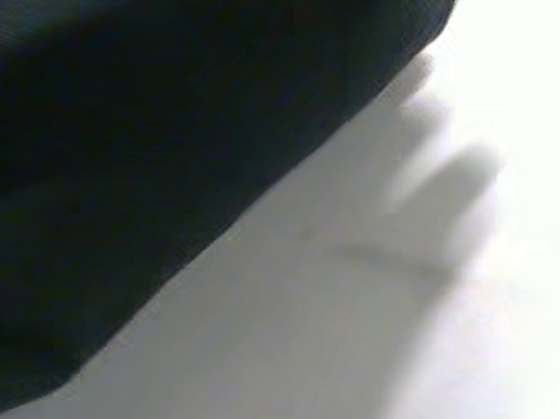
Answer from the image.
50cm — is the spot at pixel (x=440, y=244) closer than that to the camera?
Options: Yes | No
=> Yes
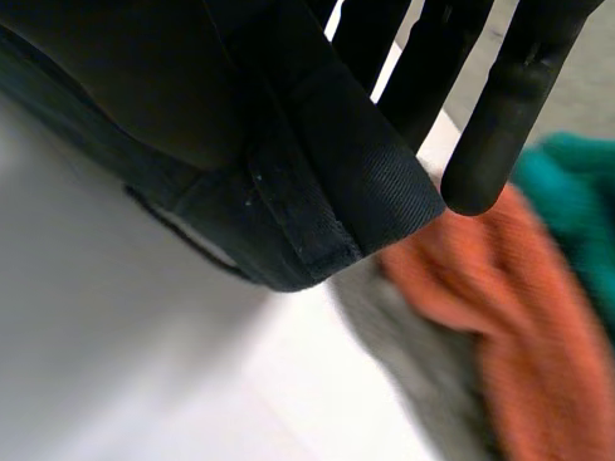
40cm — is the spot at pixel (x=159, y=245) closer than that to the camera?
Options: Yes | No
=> Yes
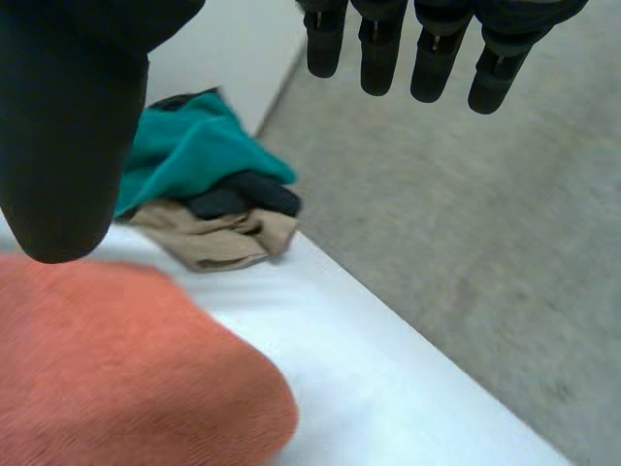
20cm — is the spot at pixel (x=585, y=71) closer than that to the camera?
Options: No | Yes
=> No
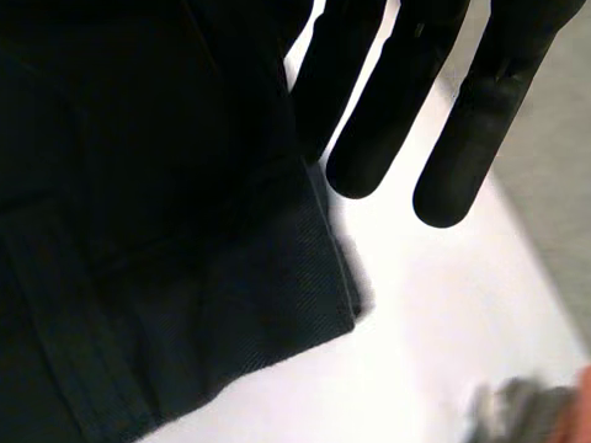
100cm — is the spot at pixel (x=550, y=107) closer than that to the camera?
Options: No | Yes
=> Yes
